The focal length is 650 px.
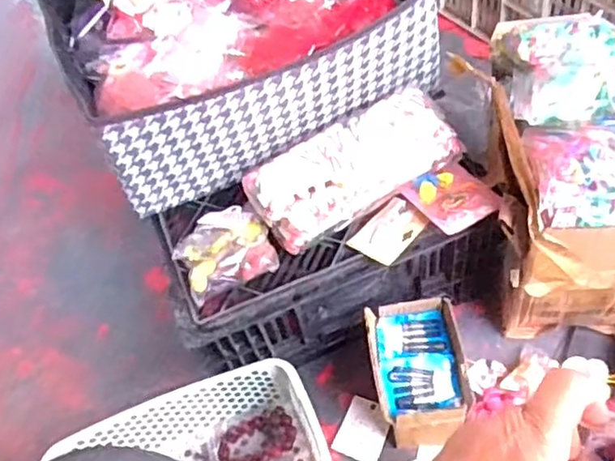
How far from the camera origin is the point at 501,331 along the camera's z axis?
0.838 m

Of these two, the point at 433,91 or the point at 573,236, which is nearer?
the point at 573,236

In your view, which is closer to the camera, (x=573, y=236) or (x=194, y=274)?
(x=573, y=236)

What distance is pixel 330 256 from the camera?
0.730 meters

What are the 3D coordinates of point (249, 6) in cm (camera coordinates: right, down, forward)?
(-6.3, -24.5, 71.8)

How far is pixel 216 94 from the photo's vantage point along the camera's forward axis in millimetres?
636

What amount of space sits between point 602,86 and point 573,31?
9.0cm

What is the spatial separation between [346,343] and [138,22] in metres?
0.448

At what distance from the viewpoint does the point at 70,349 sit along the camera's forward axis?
91.7 cm

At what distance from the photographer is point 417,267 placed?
0.760 metres

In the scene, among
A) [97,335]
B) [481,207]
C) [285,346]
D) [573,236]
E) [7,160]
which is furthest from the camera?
[7,160]

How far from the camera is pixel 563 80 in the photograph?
2.077 feet

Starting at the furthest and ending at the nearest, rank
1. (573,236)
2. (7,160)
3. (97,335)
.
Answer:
(7,160)
(97,335)
(573,236)

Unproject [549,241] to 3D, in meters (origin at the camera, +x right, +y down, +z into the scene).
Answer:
(0.239, 0.010, 0.620)

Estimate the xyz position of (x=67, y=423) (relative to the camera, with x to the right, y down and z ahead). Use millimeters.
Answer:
(-307, 248, 863)

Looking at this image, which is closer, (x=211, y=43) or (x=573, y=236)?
(x=573, y=236)

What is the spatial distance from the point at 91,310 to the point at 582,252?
67.1 cm

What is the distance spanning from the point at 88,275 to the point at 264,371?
0.366 m

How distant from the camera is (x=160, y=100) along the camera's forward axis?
0.668m

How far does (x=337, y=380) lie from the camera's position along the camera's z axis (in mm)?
821

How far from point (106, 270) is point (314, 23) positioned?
503 millimetres

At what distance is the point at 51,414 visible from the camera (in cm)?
86.9

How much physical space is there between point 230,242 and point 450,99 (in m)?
0.540
